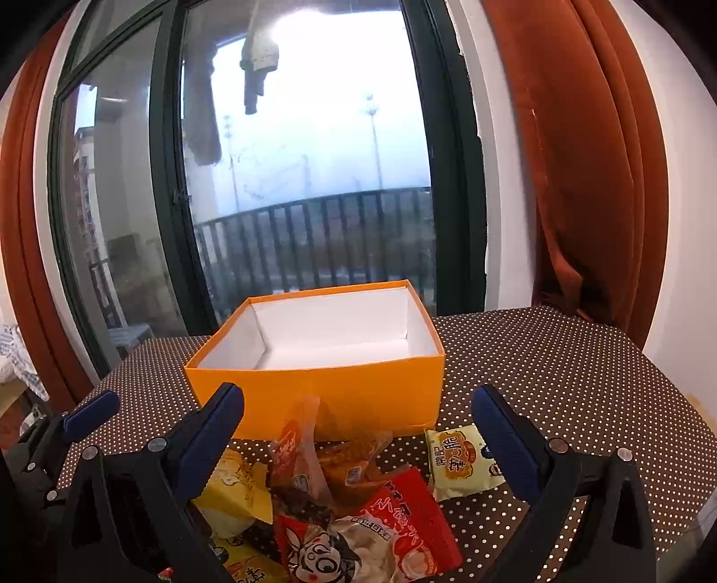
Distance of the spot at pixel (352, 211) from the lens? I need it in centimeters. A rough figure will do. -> ~70 centimeters.
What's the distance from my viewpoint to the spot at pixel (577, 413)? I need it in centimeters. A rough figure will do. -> ~27 centimeters.
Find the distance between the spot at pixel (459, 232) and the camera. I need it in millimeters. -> ~675 millimeters.
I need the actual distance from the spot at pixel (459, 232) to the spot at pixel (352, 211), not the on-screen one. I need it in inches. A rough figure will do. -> ~11 inches.
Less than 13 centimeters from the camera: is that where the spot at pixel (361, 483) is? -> No.
